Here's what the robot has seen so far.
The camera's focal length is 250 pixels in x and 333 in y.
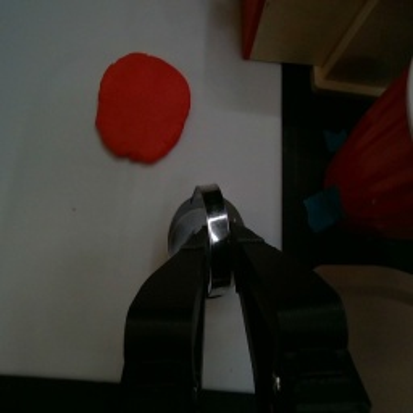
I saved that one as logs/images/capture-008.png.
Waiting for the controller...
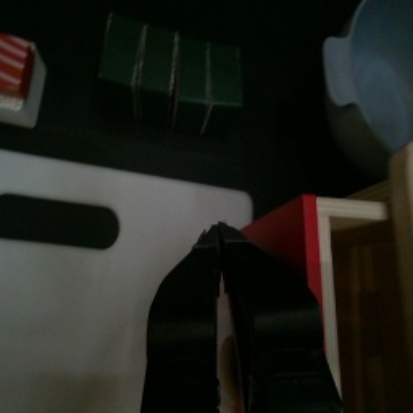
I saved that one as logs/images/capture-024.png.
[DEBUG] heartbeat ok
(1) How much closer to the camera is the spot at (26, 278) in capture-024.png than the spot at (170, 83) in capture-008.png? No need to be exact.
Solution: 47 mm
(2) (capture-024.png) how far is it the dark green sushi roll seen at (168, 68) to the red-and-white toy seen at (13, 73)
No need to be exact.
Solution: ~112 mm
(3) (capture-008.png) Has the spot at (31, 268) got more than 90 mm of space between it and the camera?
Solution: yes
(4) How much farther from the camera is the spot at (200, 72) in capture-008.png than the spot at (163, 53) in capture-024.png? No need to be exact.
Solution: 43 mm
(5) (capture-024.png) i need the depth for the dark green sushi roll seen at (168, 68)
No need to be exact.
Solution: ~204 mm
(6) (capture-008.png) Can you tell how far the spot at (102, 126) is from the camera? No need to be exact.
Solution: ~218 mm
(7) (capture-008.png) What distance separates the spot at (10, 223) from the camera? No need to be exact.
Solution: ~205 mm
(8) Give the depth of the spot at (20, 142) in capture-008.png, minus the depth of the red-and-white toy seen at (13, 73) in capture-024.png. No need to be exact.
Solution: 34 mm
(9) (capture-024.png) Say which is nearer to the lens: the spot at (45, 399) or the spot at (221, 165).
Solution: the spot at (45, 399)
